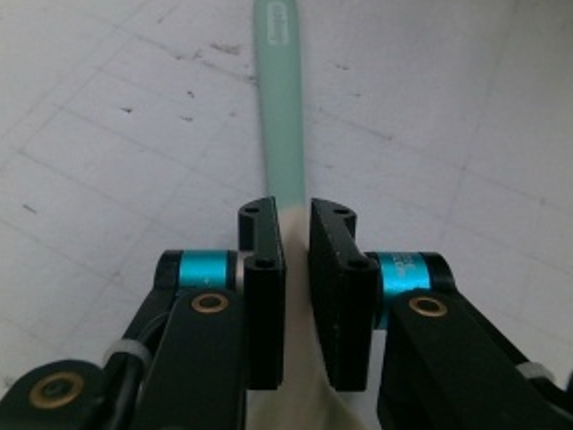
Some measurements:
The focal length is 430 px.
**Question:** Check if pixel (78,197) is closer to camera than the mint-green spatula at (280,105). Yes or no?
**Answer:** yes

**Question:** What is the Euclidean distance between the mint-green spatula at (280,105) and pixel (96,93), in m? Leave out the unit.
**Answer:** 0.06

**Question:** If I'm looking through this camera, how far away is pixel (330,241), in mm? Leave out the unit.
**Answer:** 84

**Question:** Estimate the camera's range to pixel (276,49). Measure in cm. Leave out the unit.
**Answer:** 15

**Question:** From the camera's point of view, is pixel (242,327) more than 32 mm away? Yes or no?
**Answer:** yes

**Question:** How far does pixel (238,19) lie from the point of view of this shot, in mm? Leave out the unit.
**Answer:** 164

